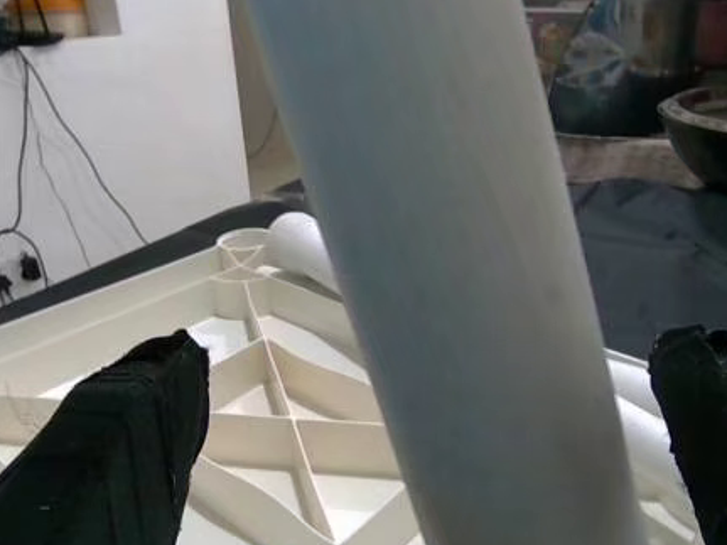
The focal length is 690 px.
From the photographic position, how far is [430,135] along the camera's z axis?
0.088 meters

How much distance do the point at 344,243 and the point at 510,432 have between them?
0.111ft

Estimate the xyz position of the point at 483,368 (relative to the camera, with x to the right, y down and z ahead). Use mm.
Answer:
(15, 12, 85)

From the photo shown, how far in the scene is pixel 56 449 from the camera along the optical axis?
0.071 metres

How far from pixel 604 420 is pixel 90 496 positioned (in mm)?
63

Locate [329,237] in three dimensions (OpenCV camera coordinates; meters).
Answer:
(-0.005, -0.005, 0.099)

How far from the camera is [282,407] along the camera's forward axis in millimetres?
381

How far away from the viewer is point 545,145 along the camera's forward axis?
0.088m

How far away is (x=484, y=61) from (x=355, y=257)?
3.1 centimetres

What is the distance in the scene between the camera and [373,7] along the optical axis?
83 mm

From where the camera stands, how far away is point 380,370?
3.80 inches

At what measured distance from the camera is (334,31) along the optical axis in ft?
0.283

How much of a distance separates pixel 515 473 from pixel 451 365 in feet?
0.053

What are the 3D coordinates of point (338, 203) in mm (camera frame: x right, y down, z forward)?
(-4, -9, 94)

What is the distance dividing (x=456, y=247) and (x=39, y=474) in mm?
53

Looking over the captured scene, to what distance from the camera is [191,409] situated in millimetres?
98

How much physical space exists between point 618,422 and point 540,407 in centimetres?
1.5

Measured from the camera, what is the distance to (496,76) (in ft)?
0.285
